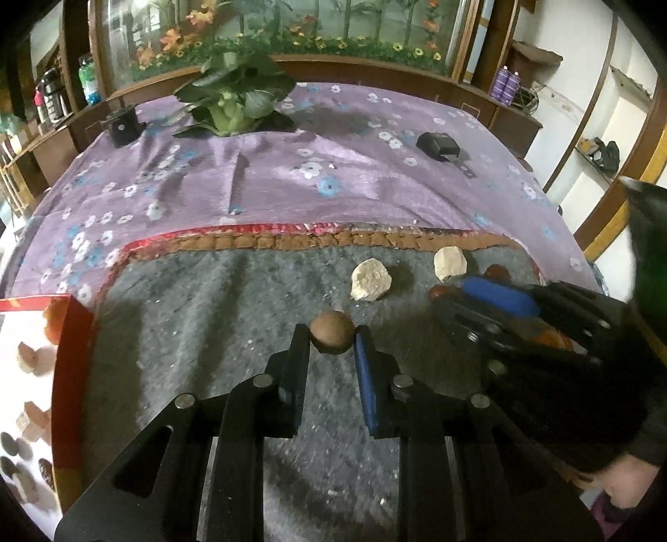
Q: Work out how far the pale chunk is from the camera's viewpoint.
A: 6.3 inches
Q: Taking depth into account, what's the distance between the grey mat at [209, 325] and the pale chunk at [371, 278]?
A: 4.2 inches
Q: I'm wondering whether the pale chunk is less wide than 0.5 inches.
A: no
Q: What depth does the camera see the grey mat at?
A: 5.7 inches
